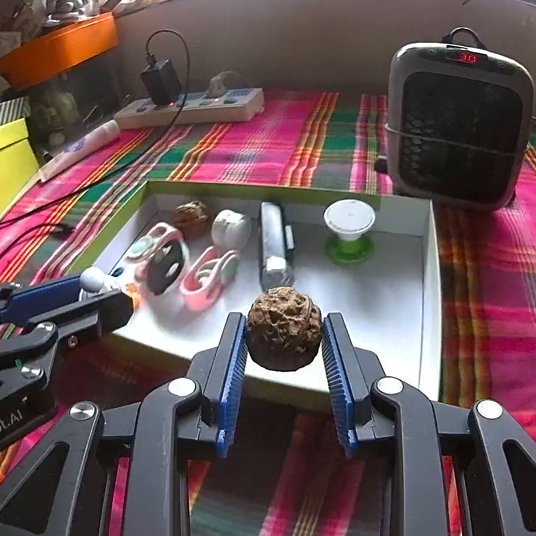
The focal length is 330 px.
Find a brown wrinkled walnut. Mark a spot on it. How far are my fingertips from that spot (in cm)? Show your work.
Where the fingertips would meet: at (284, 330), depth ≈ 12.9 cm
Brown wrinkled walnut: at (282, 335), depth ≈ 10.7 cm
Forward = object depth - fingertip depth = 10.7 - 12.9 = -2.2 cm
Right of the fingertips ≈ -0.1 cm
Down from the fingertips ≈ -0.5 cm
Straight-line distance = √(forward² + right² + down²) = √((-2.2)² + (-0.1)² + (-0.5)²) = 2.3 cm
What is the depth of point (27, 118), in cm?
48.7
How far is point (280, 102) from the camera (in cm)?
48.2
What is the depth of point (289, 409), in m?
0.160
